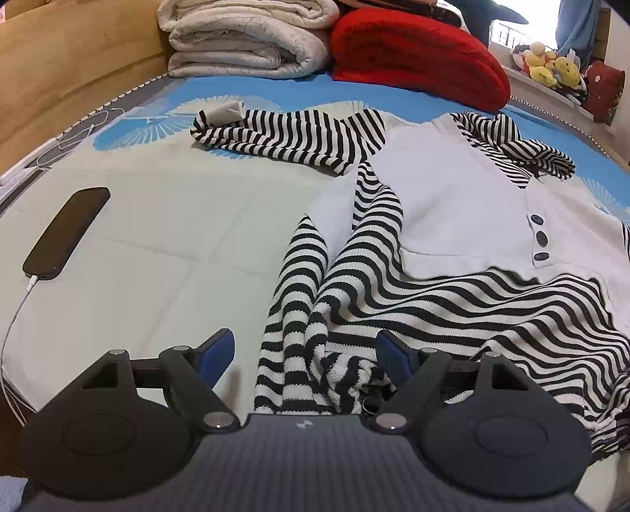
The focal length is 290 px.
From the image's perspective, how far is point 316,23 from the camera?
0.653 m

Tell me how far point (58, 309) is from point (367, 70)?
0.893 m

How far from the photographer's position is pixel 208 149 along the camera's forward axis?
0.402m

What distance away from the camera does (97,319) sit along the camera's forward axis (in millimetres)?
213

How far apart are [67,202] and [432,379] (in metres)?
0.474

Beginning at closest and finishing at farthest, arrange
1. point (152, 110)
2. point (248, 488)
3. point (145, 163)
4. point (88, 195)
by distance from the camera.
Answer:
point (248, 488) → point (88, 195) → point (145, 163) → point (152, 110)

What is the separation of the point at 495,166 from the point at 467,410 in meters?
0.453

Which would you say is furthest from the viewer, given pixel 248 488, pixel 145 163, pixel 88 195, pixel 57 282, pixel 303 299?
pixel 145 163

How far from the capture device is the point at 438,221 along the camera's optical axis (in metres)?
0.277

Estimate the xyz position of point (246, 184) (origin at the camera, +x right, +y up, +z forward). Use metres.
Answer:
(-0.073, 0.096, 0.338)

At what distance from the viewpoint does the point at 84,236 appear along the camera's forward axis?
0.281 meters

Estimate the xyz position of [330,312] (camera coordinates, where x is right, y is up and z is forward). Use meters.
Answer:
(0.014, -0.029, 0.179)

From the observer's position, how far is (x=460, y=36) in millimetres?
562

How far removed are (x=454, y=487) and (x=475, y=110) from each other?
3.117ft

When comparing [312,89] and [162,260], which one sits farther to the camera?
[312,89]

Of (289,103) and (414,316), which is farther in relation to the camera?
(289,103)

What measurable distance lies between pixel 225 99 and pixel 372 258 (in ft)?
1.916

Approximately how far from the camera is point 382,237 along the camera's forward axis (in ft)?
0.728

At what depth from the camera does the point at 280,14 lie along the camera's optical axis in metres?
0.637

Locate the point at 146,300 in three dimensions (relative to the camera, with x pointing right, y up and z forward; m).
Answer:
(-0.141, -0.030, 0.230)

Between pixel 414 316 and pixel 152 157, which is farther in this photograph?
pixel 152 157

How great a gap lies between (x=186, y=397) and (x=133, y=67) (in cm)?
106.0

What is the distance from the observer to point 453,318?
193 millimetres
